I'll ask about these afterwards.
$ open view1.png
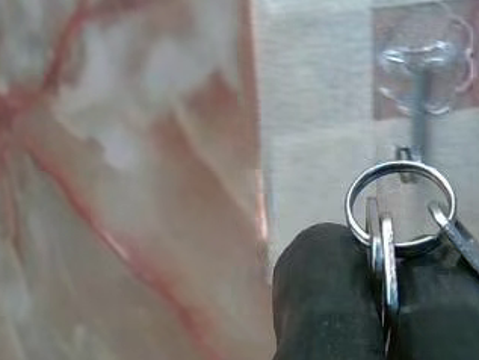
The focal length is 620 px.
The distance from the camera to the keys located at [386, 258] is 4 inches.
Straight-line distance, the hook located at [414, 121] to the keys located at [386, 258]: 2 inches.
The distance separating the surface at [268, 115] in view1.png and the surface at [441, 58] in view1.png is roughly 2 inches.
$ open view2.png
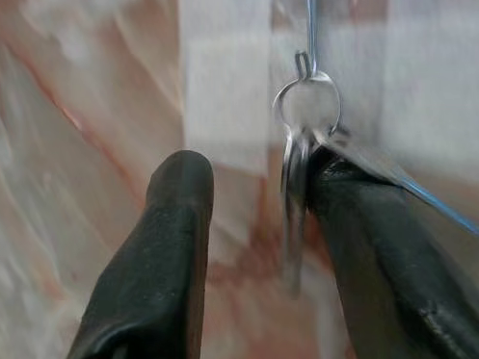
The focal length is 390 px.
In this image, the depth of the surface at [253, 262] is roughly 6 inches.
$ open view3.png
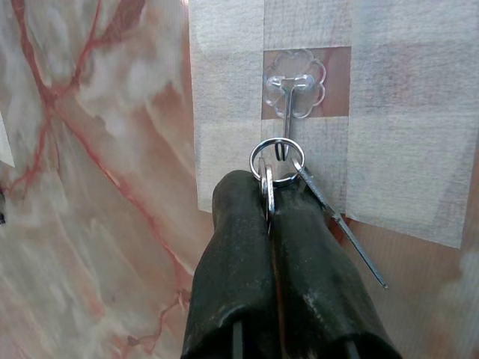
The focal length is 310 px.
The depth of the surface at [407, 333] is 4 inches.
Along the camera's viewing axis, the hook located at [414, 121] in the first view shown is 5 inches out.
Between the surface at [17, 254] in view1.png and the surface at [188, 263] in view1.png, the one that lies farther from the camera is the surface at [17, 254] in view1.png.
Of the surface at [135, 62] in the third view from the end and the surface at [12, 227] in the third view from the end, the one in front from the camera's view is the surface at [135, 62] in the third view from the end.
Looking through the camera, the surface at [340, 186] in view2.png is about 4 inches away.
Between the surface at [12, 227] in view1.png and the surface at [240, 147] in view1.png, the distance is 5 inches.
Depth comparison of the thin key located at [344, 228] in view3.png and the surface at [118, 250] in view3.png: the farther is the surface at [118, 250] in view3.png.
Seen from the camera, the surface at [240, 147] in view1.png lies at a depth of 6 inches.
